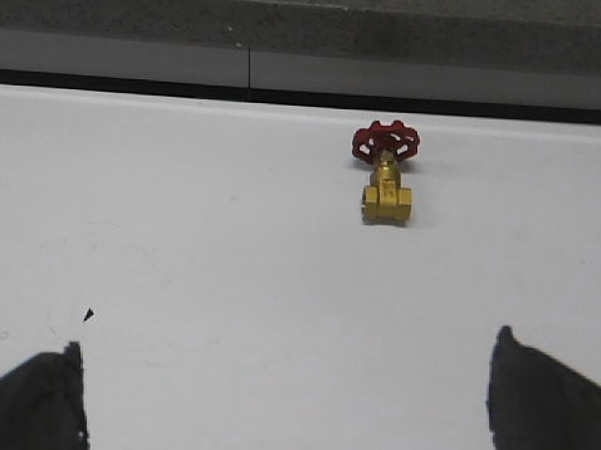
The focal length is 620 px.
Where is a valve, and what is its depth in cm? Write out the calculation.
Pixel: (380, 143)
Opposite edges: (385, 125), (385, 220)
Span in the image = 220 - 125 = 95 px
Physical span ~ 7.0 cm
Distance from the camera = focal length * physical span / span in the image = 620 * 7.0 / 95 = 45.7 cm
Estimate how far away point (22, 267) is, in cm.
42.0
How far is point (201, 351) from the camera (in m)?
0.39
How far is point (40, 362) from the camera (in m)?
0.10
